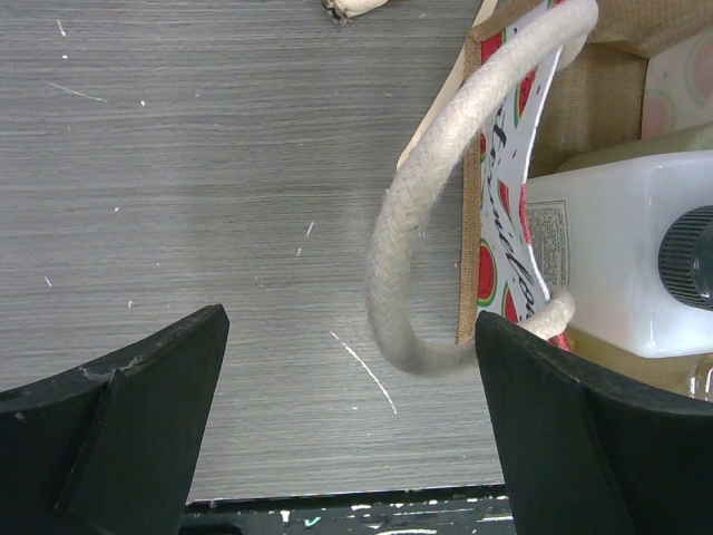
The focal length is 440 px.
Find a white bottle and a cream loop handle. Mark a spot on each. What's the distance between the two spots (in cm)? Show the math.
White bottle: at (635, 270), depth ≈ 15.4 cm
Cream loop handle: at (404, 220), depth ≈ 9.3 cm
Gap across the image ≈ 9.0 cm
Depth gap = 15.4 - 9.3 = 6.1 cm
Distance = sqrt(gap across the image^2 + depth gap^2) = sqrt(9.0^2 + 6.1^2) = 10.9 cm
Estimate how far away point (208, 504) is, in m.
0.323
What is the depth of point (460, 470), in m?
0.331
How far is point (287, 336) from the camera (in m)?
0.311
